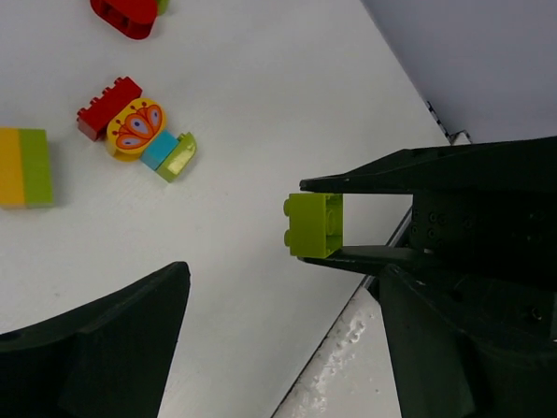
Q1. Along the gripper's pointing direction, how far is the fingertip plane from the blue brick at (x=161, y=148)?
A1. approx. 20.6 cm

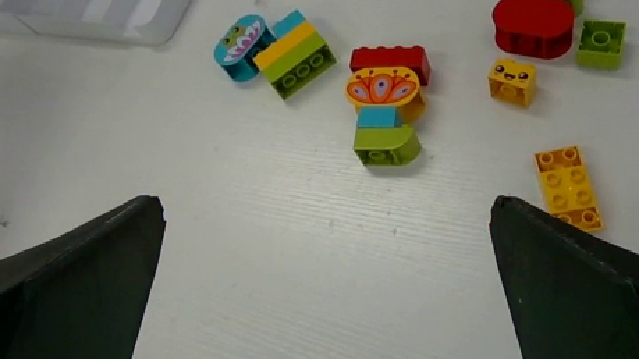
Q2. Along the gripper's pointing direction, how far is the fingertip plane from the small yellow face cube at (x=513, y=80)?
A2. approx. 22.0 cm

